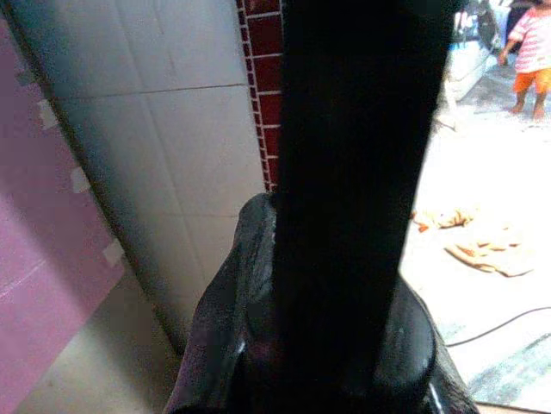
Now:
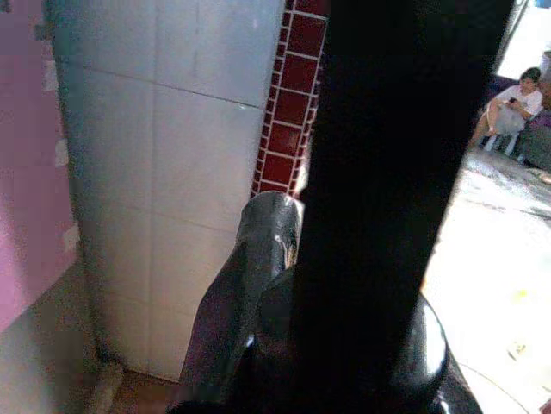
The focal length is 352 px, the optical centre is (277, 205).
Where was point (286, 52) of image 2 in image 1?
[246, 17]
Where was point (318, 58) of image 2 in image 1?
[279, 12]
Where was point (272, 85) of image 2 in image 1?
[246, 57]
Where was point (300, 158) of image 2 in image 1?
hidden
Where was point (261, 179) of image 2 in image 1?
[267, 156]
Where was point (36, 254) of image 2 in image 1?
[81, 273]
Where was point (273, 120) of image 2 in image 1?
[258, 92]
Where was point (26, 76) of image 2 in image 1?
[22, 120]
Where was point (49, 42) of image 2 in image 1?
[36, 85]
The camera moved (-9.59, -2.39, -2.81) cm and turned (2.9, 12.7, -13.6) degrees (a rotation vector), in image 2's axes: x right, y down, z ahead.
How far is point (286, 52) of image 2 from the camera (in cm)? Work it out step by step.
In image 1: (246, 17)
Lens distortion: small
With the camera's turn undone = (246, 17) rotated by (-2.9, -12.7, 13.6) degrees = (211, 23)
Parallax in x = 211 - 286 = -75 px
Pixels from centre = 211 - 277 = -66 px
Depth = (focal length * move right - pixels from centre * move ahead) / parallax = (352 * (-9.59) - (-66) * (-2.81)) / (-75) = (-3375.68 - 185.46) / (-75) = -3561.14 / (-75) = 47.5 cm
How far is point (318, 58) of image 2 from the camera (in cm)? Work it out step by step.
In image 1: (279, 12)
Lens distortion: small
With the camera's turn undone = (279, 12) rotated by (-2.9, -12.7, 13.6) degrees = (245, 29)
Parallax in x = 245 - 318 = -73 px
Pixels from centre = 245 - 277 = -32 px
Depth = (focal length * move right - pixels from centre * move ahead) / parallax = (352 * (-9.59) - (-32) * (-2.81)) / (-73) = (-3375.68 - 89.92) / (-73) = -3465.6 / (-73) = 47.5 cm
